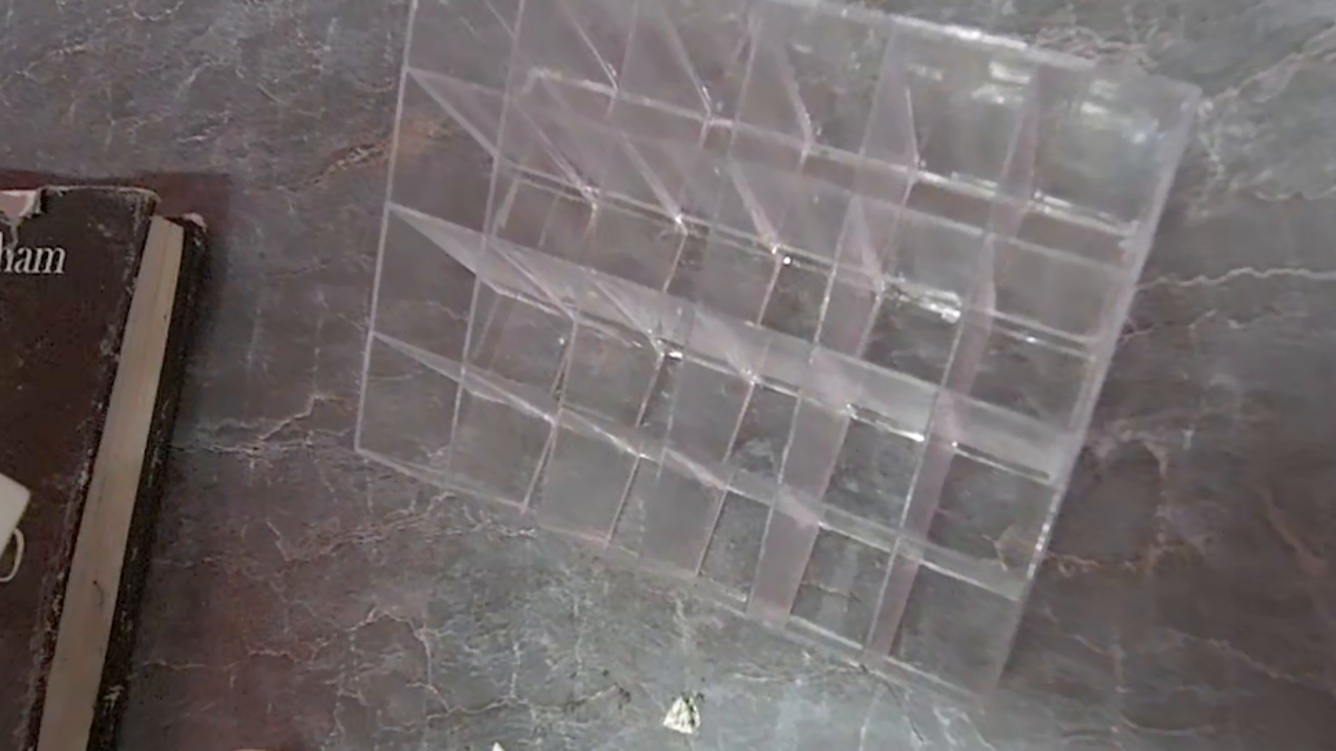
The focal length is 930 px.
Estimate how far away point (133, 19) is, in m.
0.291
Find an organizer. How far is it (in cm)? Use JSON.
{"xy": [765, 228], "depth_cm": 22.9}
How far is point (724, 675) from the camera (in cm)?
21.8
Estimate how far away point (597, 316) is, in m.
0.237
